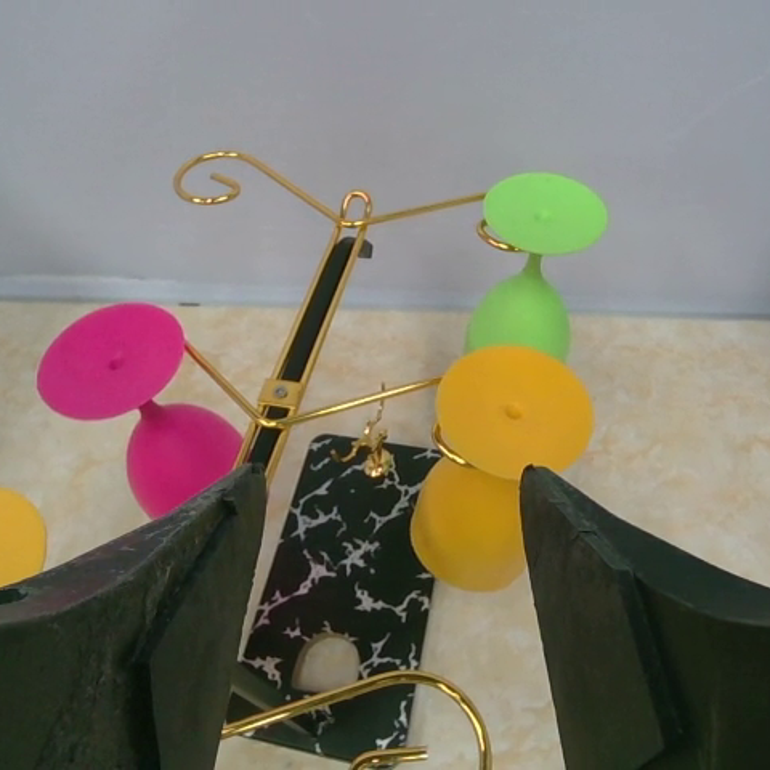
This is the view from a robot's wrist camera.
How far are the gripper fingertips from the gold rack located at column 278, row 392? A rough figure will do. Tell me briefly.
Answer: About 18 cm straight-line.
